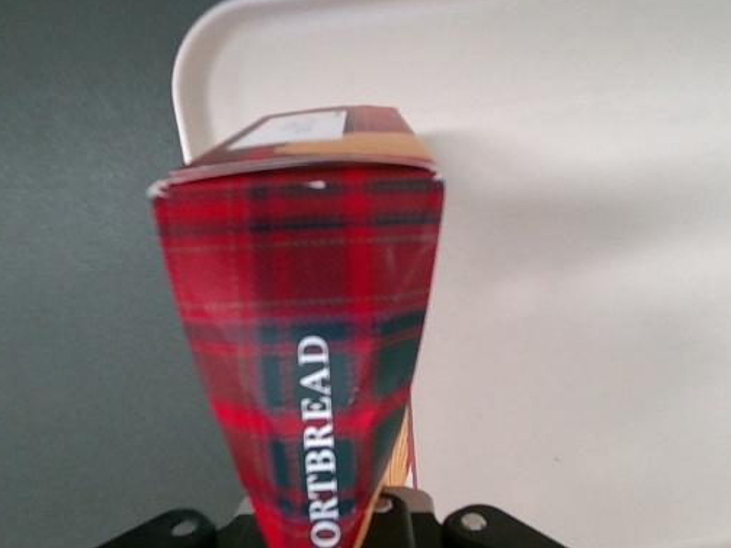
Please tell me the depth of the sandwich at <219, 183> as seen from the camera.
sandwich not found
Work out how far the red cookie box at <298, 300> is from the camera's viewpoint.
7.8 centimeters
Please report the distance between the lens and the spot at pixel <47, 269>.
23.5 centimeters
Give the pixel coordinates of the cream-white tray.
<640, 212>
